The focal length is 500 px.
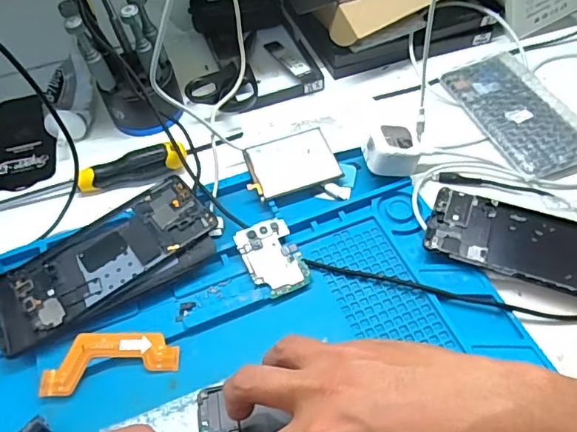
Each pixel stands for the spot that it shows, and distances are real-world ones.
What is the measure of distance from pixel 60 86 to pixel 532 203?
0.51 m

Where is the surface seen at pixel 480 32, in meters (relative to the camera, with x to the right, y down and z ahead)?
(0.228, -0.217, 0.589)

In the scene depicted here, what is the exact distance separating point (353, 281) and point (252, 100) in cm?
23.1

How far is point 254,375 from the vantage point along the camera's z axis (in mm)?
277

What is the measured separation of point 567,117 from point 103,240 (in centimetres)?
45.8

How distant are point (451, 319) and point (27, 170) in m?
0.43

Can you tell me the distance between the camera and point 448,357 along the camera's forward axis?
0.842ft

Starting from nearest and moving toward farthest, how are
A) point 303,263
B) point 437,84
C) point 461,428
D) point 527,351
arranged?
point 461,428 → point 527,351 → point 303,263 → point 437,84

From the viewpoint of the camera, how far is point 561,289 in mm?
380

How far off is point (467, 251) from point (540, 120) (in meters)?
0.18

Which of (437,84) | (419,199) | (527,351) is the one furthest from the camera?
(437,84)

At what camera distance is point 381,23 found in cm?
51.1

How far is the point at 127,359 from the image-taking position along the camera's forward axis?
0.37 metres

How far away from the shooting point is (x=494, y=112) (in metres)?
0.50

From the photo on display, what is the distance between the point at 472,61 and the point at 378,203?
0.751ft

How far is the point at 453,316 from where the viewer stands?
1.249 ft

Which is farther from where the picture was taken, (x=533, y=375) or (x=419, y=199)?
(x=419, y=199)

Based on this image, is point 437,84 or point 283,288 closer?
point 283,288

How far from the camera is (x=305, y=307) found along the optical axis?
1.294 ft

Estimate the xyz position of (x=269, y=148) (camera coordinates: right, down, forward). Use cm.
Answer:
(-1.8, -6.5, 47.6)

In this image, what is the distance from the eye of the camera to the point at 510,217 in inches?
16.69

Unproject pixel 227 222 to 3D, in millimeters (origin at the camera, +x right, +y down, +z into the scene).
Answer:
(-55, 6, 446)

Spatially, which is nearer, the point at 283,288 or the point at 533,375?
the point at 533,375
